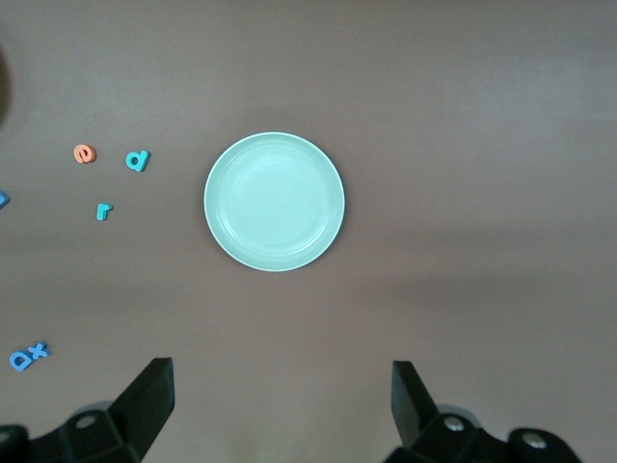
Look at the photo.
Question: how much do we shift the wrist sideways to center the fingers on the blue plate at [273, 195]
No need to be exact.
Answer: 4 cm to the left.

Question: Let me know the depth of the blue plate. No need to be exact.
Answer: 55 cm.

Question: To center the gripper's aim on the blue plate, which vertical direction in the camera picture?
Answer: Up.

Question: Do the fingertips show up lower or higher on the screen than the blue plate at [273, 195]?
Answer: Lower.

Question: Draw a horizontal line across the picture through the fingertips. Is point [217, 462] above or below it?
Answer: Below.

